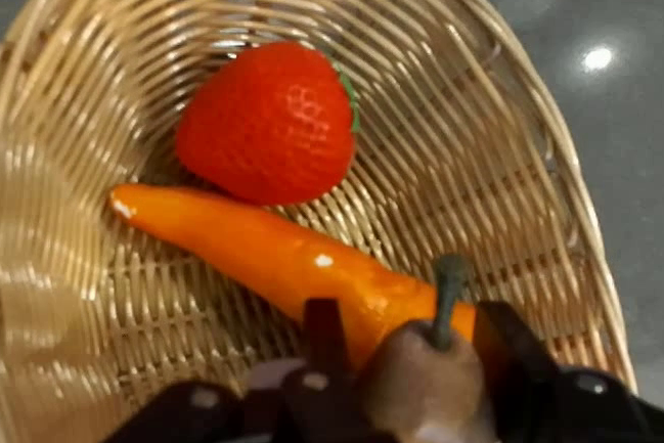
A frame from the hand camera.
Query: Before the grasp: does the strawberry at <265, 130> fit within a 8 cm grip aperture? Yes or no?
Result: Yes.
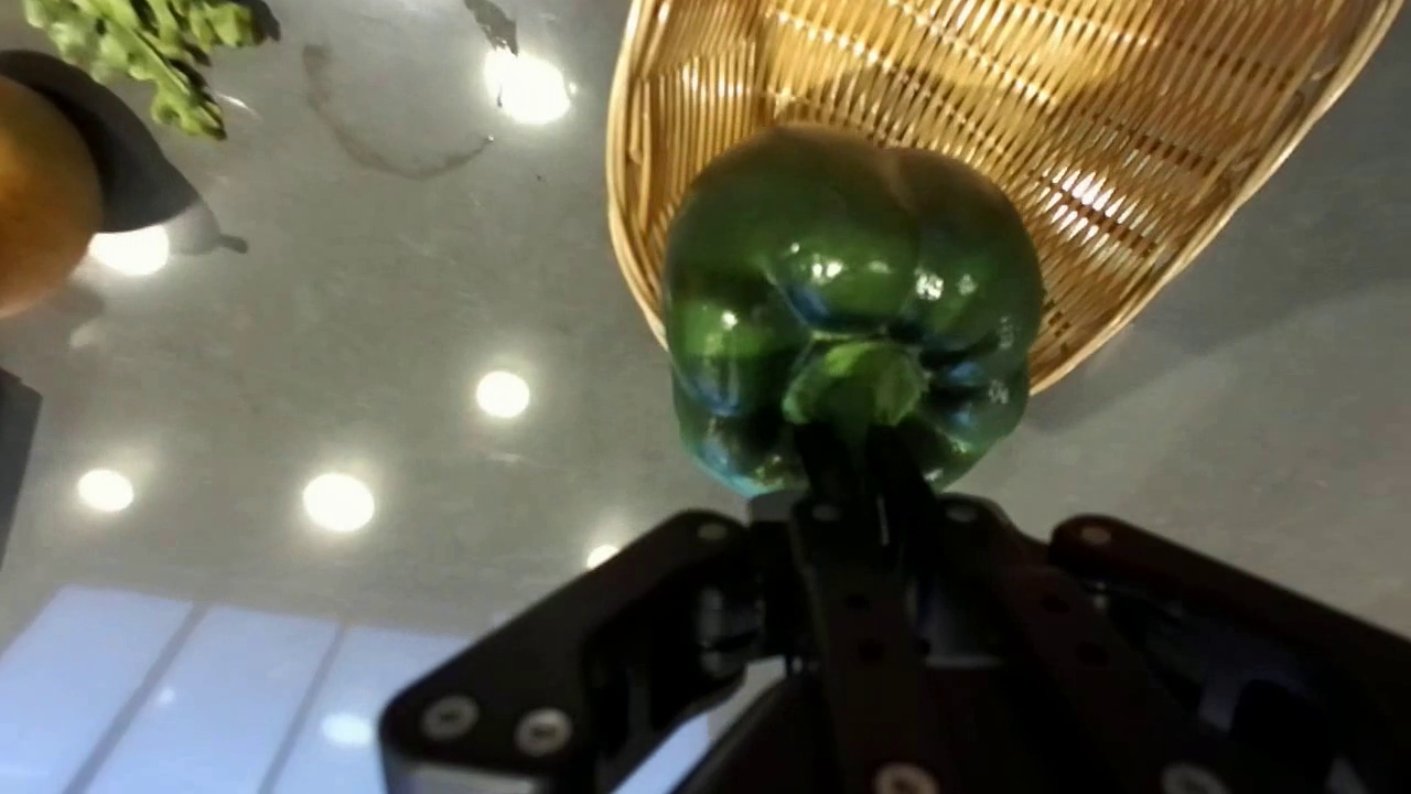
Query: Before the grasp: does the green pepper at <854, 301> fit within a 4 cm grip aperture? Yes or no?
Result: No.
